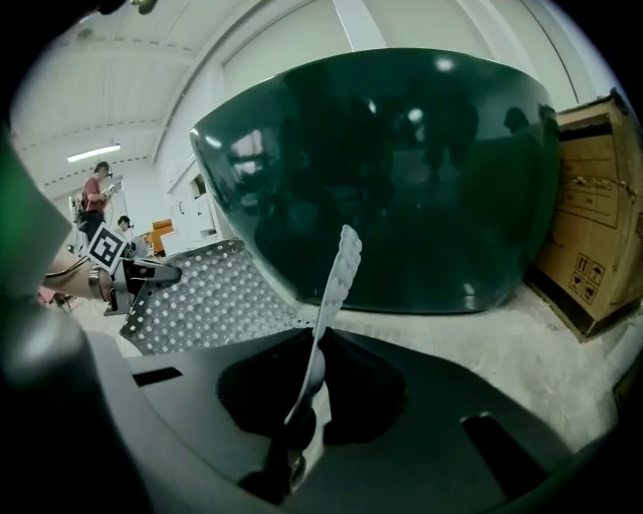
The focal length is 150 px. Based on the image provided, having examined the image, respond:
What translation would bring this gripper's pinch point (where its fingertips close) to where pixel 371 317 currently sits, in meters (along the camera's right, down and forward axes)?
(0.132, 0.113, 0.259)

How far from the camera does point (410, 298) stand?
0.32 m

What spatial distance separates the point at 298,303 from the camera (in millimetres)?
458

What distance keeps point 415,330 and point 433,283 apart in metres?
0.12

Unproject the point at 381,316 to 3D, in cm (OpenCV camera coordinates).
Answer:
(15.1, 16.3, 36.2)

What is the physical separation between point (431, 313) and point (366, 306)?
16.9 cm

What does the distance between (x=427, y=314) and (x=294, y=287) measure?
0.37 metres

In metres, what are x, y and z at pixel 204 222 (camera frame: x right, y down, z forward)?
(-0.777, -0.207, 0.837)

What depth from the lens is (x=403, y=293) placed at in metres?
0.32

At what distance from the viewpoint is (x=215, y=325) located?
22.9 cm

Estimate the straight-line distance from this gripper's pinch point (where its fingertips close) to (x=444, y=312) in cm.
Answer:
37.8

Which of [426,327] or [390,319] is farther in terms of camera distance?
[390,319]

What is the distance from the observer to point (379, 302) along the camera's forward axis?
35.3 cm

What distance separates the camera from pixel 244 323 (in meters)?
0.26

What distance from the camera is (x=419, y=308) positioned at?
32.2 centimetres

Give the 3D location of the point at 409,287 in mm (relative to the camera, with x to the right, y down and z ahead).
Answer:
(190, 74, 303)

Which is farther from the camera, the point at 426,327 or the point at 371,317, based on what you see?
the point at 371,317

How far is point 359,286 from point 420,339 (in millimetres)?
183

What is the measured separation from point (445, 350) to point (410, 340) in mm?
77

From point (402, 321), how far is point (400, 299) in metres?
0.06

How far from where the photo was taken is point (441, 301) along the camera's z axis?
11.45 inches

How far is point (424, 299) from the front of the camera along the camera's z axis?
305 millimetres
